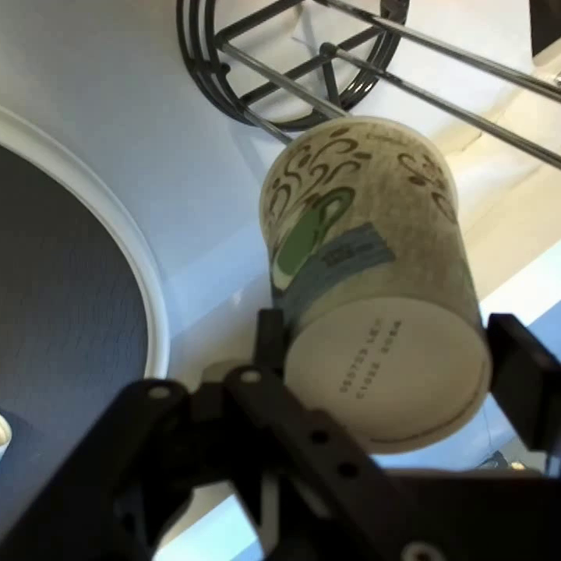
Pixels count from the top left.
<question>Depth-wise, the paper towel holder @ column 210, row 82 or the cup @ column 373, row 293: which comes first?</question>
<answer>cup</answer>
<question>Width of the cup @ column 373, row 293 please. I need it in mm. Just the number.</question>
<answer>58</answer>
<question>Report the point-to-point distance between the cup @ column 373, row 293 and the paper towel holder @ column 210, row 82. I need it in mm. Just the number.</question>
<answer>275</answer>
